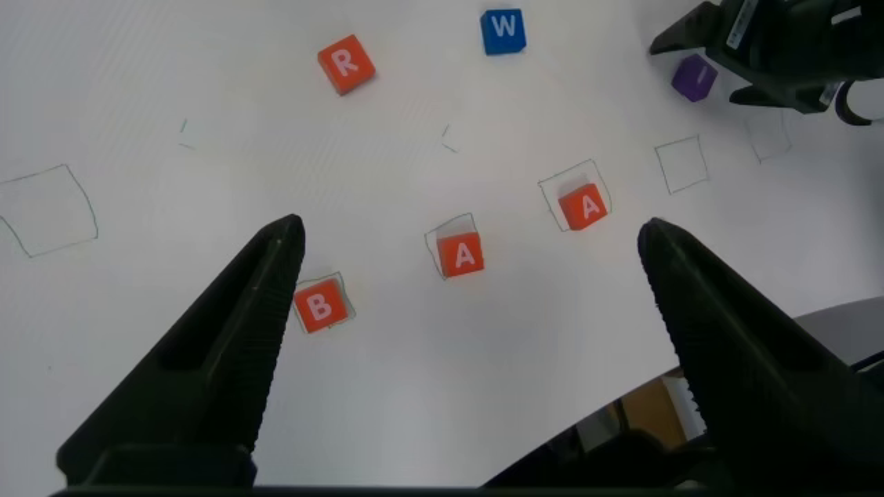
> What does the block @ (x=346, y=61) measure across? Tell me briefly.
Somewhere near 0.030 m.
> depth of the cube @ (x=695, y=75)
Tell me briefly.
Looks like 0.394 m.
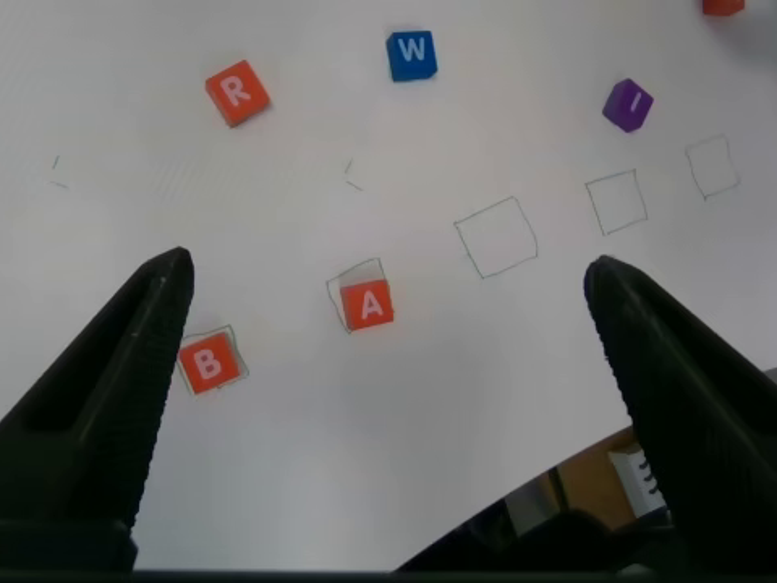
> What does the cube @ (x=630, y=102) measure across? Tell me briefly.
Somewhere near 0.034 m.
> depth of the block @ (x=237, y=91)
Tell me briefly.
Looks like 0.328 m.
